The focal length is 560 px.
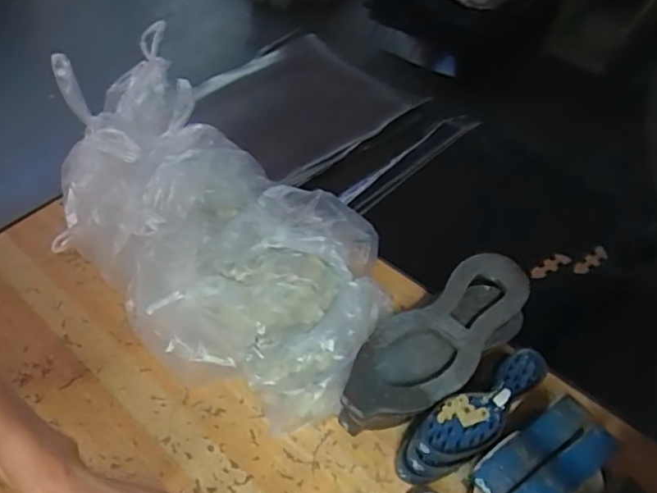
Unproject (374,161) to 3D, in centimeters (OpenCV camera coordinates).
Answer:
(13.2, -25.6, 172.3)

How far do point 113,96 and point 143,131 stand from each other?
0.426ft

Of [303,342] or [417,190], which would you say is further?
[417,190]

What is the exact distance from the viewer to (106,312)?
726 millimetres

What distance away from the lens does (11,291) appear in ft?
2.400

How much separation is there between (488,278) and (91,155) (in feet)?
1.727

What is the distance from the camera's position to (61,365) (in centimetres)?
66.6

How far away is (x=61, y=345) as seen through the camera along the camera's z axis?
684 mm

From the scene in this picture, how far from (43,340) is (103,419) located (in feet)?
0.470

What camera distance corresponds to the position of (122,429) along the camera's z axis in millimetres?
628

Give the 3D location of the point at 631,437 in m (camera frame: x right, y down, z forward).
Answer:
(0.331, 0.212, 0.668)

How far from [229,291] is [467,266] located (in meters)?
0.294

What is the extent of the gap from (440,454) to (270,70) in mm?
1609

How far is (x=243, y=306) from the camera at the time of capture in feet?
2.219

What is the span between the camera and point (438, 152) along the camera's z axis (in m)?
1.712

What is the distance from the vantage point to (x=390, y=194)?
1.648m

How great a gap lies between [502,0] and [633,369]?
1356 mm

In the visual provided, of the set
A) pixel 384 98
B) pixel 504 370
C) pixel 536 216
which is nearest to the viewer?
pixel 504 370

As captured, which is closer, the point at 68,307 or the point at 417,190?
the point at 68,307

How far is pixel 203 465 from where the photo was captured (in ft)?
2.021

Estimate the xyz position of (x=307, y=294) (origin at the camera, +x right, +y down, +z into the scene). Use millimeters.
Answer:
(-27, 59, 691)

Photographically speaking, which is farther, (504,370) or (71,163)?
(71,163)

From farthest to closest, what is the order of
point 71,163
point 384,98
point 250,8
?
point 250,8 > point 384,98 > point 71,163
